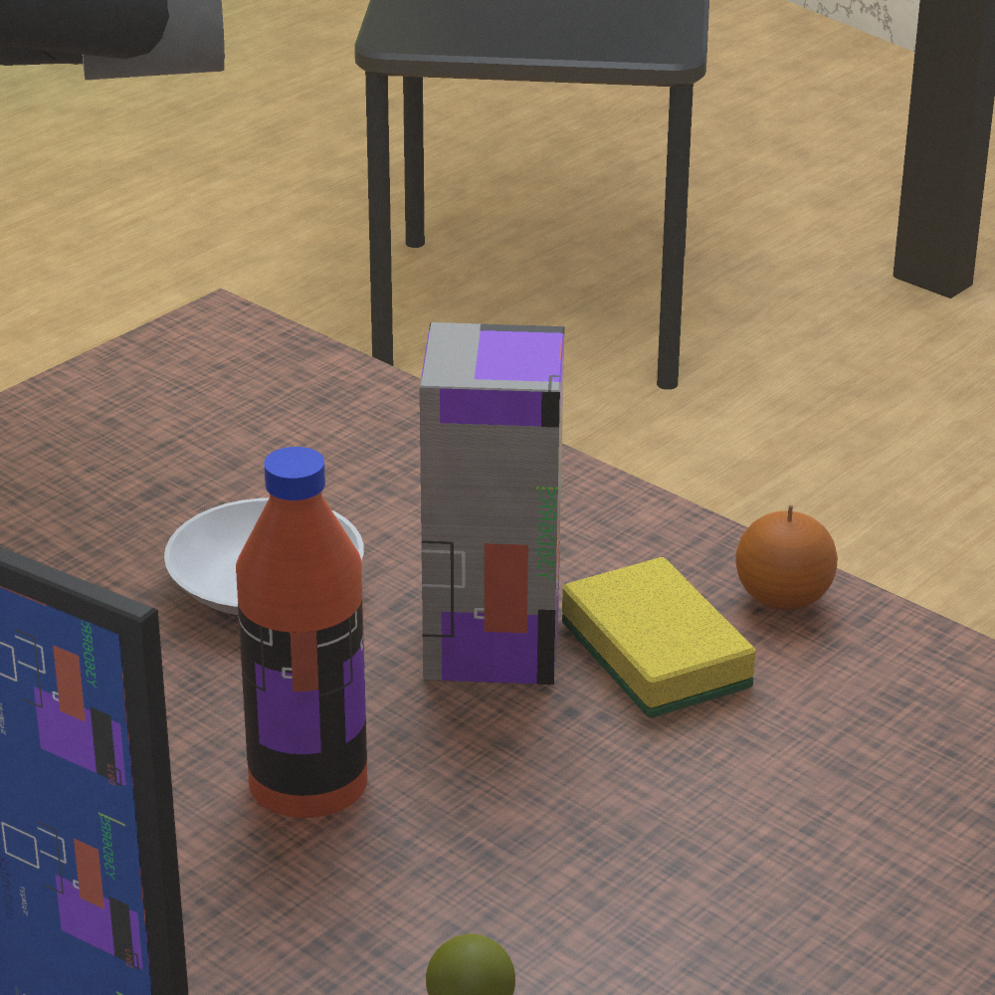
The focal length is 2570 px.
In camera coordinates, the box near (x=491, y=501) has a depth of 1.39 metres.
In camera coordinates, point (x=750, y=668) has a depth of 1.44 metres.
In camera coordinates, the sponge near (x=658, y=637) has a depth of 1.45 metres.
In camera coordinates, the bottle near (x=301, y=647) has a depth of 1.29 metres.
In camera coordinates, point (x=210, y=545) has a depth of 1.55 metres.
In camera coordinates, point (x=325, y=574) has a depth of 1.28 metres.
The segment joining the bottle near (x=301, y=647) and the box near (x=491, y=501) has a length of 0.15 metres.
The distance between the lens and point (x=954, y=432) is 3.31 metres.
